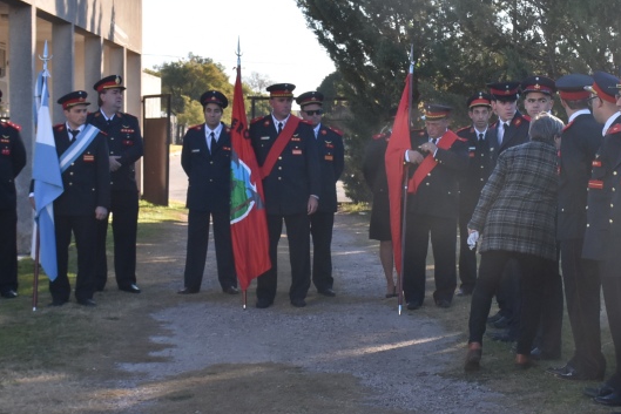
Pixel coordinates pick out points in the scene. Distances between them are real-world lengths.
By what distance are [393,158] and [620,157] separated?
15.6ft

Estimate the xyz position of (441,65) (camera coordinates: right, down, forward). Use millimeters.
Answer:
(2094, -2263, 19240)

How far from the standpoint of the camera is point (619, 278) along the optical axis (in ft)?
22.8

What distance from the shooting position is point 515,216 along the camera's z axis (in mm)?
8235

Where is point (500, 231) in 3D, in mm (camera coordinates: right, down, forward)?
(1304, 169, 8248)

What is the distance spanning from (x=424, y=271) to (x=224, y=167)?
2564mm

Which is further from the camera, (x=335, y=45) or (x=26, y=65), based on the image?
(x=335, y=45)

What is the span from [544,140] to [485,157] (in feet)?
10.2

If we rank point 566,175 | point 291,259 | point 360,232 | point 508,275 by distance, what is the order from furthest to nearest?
1. point 360,232
2. point 291,259
3. point 508,275
4. point 566,175

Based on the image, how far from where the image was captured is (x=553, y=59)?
1683 centimetres

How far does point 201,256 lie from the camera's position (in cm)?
1271

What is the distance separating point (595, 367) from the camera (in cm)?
800

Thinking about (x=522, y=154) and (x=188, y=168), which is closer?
(x=522, y=154)

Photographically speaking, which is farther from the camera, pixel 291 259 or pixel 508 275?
pixel 291 259

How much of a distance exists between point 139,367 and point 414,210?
3.79 meters

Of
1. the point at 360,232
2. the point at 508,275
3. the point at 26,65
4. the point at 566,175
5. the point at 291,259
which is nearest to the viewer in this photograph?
the point at 566,175

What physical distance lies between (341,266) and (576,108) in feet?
24.1

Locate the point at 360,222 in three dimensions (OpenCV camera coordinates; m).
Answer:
(0.97, 0.29, 23.24)

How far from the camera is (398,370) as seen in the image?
337 inches

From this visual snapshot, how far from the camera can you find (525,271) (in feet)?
27.7

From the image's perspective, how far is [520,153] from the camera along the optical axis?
8400 millimetres

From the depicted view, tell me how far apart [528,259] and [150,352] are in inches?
118

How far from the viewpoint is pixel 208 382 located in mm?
8108
